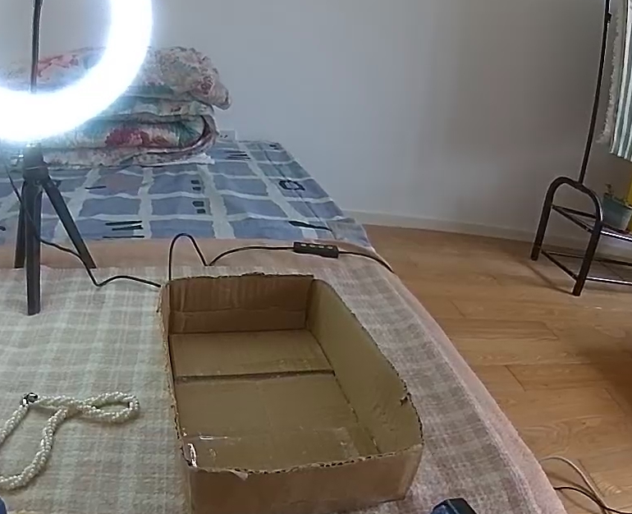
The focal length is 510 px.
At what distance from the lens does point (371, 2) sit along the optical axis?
1.718 m

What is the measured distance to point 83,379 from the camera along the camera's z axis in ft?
1.383

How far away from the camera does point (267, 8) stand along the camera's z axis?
65.13 inches

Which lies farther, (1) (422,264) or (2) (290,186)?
(1) (422,264)

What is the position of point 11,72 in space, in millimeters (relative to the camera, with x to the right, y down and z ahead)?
(-744, -517, 1080)

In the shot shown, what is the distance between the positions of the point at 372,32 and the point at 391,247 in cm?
81.2

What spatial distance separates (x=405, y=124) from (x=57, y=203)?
158.7cm

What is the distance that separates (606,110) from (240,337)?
188.1 cm

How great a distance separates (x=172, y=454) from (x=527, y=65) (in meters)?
2.131

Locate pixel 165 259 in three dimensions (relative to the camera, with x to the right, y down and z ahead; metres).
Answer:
(-0.212, 0.001, 0.695)

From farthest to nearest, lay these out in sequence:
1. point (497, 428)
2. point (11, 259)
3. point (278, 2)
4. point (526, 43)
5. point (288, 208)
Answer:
point (526, 43)
point (278, 2)
point (288, 208)
point (11, 259)
point (497, 428)

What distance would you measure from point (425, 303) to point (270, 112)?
0.879 metres

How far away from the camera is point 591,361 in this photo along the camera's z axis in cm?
130.7

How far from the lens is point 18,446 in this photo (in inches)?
12.99

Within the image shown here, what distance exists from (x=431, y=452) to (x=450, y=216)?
6.025ft

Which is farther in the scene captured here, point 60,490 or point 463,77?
point 463,77

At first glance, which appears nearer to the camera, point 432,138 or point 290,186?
point 290,186

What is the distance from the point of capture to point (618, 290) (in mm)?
1932

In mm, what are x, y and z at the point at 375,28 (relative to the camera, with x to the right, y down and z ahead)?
(254, -860, 1762)

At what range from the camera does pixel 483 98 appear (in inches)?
77.21

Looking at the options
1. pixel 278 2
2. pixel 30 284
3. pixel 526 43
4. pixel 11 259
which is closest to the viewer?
pixel 30 284

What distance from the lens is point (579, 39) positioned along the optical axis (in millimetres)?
1928

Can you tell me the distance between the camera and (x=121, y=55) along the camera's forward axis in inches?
19.41
